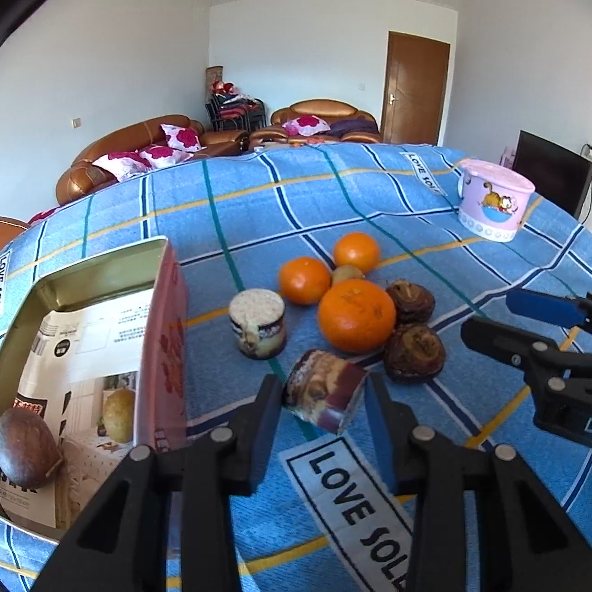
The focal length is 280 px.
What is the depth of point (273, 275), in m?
0.221
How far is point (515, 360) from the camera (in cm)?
10.2
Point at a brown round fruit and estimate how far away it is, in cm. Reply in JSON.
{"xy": [415, 354], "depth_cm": 14.6}
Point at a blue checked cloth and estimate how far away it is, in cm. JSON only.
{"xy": [235, 218], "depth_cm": 27.4}
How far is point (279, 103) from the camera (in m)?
3.096
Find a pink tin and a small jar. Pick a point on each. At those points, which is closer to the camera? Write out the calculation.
Pink tin: at (493, 194), depth ≈ 25.9 cm
Small jar: at (256, 311), depth ≈ 15.5 cm
Compare the depths: 15.5 < 25.9
Closer: small jar
